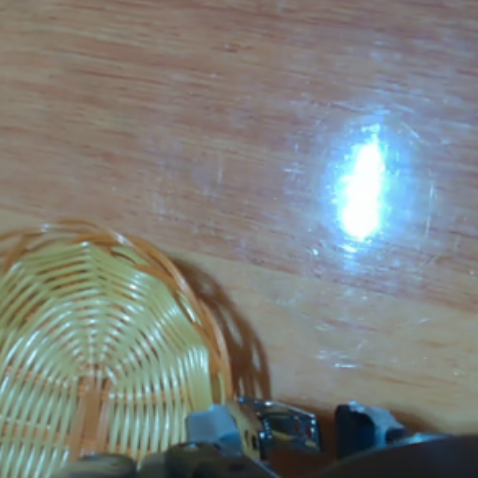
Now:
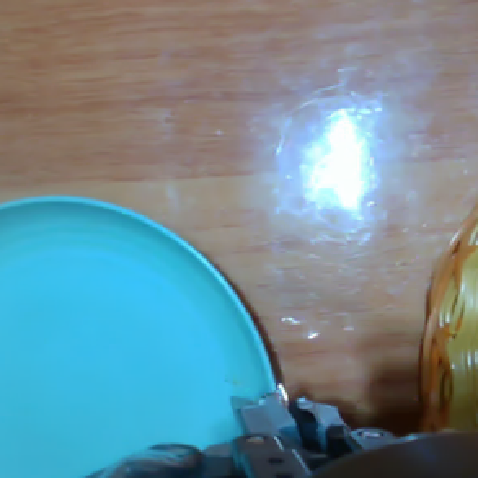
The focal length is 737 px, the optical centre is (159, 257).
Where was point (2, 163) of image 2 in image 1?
out of view
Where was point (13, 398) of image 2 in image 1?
out of view
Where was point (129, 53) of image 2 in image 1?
out of view
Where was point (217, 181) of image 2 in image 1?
out of view
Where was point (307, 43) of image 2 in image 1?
out of view
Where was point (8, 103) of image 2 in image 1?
out of view
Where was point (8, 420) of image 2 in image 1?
out of view
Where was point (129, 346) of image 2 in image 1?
out of view
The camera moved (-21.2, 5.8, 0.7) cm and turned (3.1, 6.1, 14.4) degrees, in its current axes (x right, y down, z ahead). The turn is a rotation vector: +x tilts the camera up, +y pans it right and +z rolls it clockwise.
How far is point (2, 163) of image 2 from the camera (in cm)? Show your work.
In image 1: out of view, so can't triangulate
Estimated depth: about 36.1 cm
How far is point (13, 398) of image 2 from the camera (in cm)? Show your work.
In image 1: out of view, so can't triangulate
Estimated depth: about 35.1 cm
